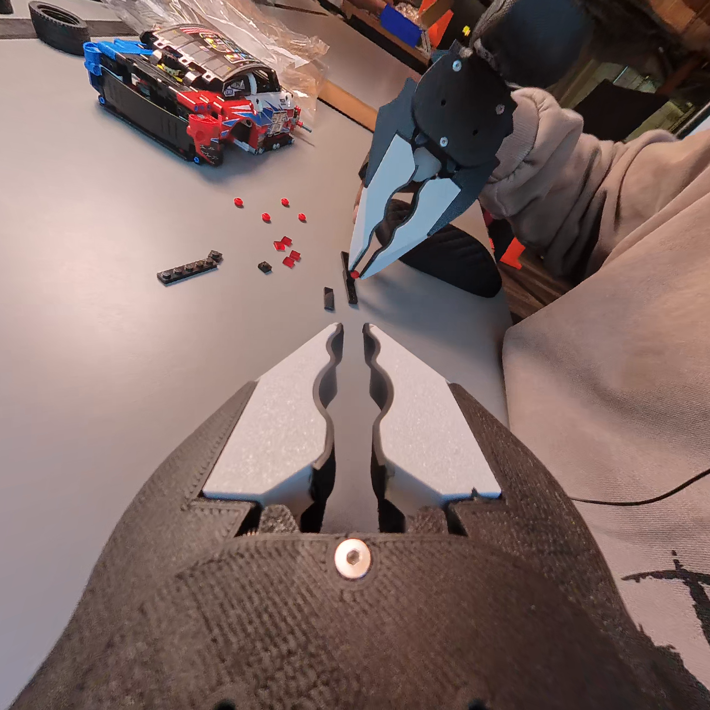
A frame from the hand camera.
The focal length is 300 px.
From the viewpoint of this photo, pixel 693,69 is 433 cm away.
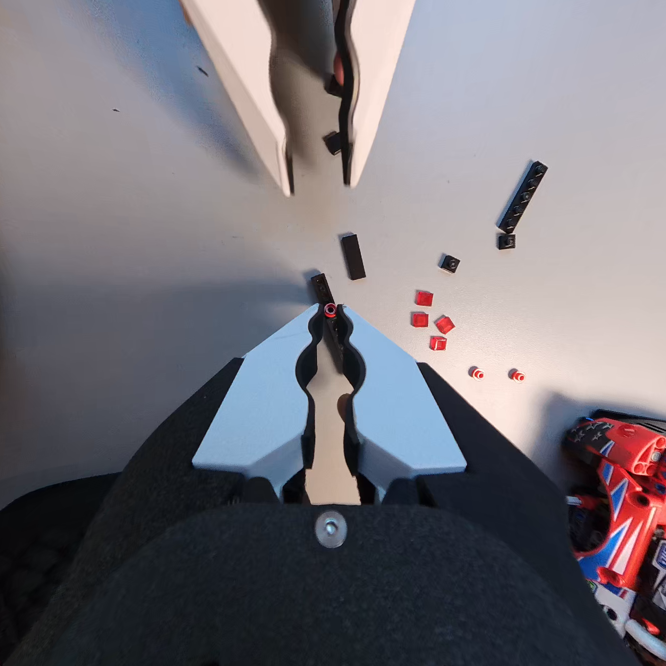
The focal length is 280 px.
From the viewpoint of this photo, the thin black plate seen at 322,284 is 16 cm away.
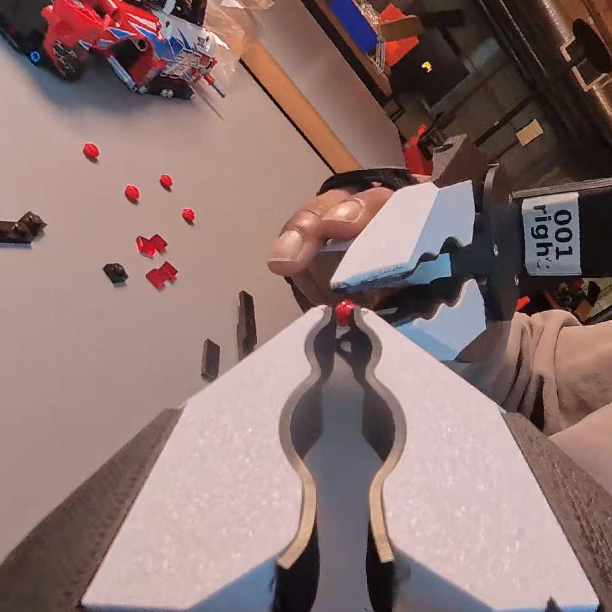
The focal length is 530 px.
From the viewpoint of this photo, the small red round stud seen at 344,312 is 14 cm away.
